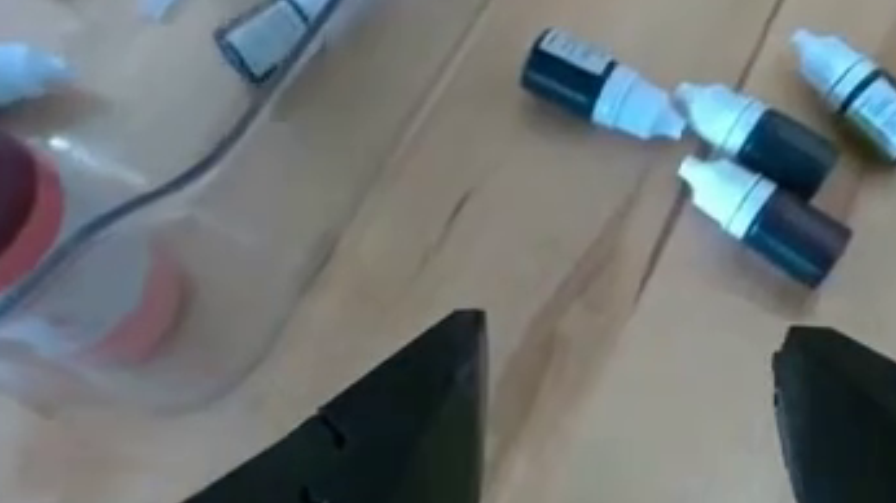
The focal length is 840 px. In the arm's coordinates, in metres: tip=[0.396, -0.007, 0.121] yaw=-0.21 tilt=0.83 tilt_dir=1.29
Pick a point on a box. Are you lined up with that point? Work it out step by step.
Box: at (288, 120)
Where the gripper would land if it went straight down: (575, 486)
Offset right in the image ≈ -0.084 m
Offset up in the image ≈ 0.101 m
Image right, in the arm's axes = (cos(yaw), sin(yaw)) = (cos(-0.21), sin(-0.21)) = (0.978, -0.208)
Image up, in the arm's axes = (-sin(yaw), cos(yaw)) = (0.208, 0.978)
Move = offset right * image right + offset up * image up = -0.084 * (0.978, -0.208) + 0.101 * (0.208, 0.978) = (-0.061, 0.116) m
New position = tip + move = (0.396, -0.007) + (-0.061, 0.116) = (0.335, 0.109) m
Length of the move = sqrt((-0.061)^2 + 0.116^2) = 0.131 m
Lined up (within 0.02 m)? 0.131 >= 0.02, so no
